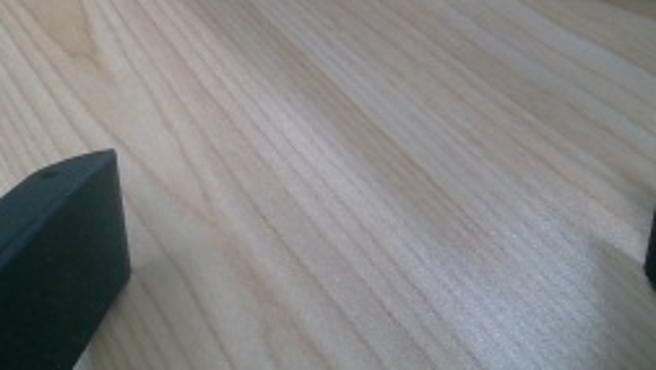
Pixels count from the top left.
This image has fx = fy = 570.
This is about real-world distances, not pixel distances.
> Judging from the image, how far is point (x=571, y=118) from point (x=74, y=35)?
Roughly 8.5 cm.
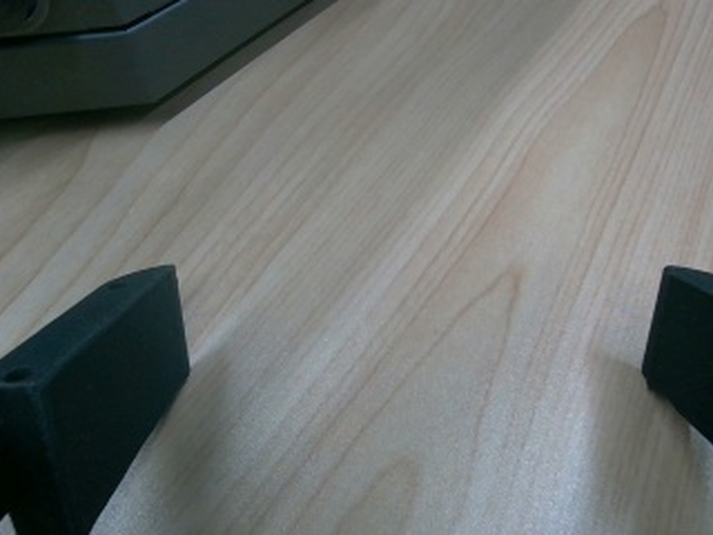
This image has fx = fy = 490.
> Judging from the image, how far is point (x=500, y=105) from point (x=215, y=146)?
Roughly 9.7 cm.
